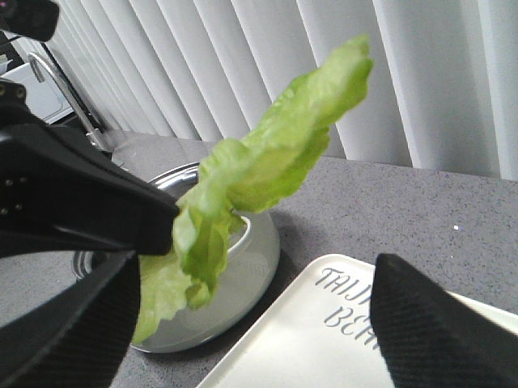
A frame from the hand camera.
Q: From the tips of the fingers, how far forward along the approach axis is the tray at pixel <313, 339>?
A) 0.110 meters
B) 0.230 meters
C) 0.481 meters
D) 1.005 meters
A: B
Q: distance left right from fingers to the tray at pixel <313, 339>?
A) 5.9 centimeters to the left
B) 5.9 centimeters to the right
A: B
